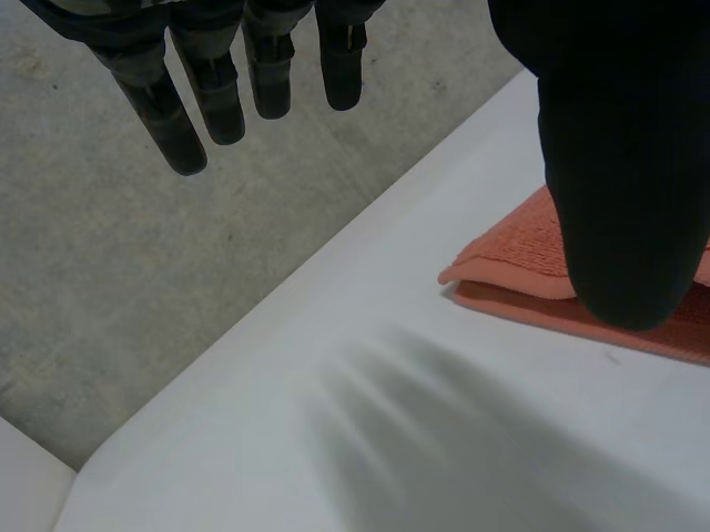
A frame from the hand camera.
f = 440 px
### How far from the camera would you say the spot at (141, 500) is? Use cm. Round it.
The camera is 37 cm from the spot at (141, 500).

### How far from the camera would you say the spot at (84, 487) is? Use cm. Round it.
The camera is 49 cm from the spot at (84, 487).

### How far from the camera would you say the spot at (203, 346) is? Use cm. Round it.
The camera is 63 cm from the spot at (203, 346).

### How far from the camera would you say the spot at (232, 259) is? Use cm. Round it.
The camera is 63 cm from the spot at (232, 259).

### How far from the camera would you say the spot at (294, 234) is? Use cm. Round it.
The camera is 66 cm from the spot at (294, 234).

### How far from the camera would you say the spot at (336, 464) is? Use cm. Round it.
The camera is 24 cm from the spot at (336, 464).

